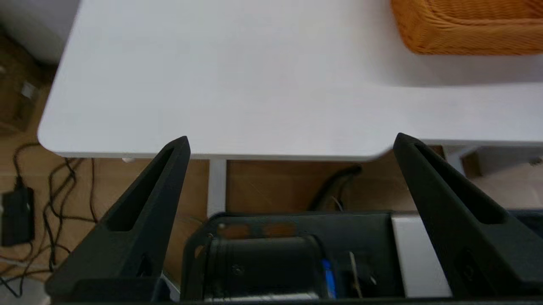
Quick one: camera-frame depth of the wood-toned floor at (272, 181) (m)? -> Close to 1.005 m.
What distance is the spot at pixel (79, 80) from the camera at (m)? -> 0.335 m, roughly.
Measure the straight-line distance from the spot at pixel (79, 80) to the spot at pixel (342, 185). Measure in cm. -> About 85.2 cm.
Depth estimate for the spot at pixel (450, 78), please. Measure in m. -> Roughly 0.398 m from the viewpoint.
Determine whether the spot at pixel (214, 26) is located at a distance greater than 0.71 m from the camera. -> no
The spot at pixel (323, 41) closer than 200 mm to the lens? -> no
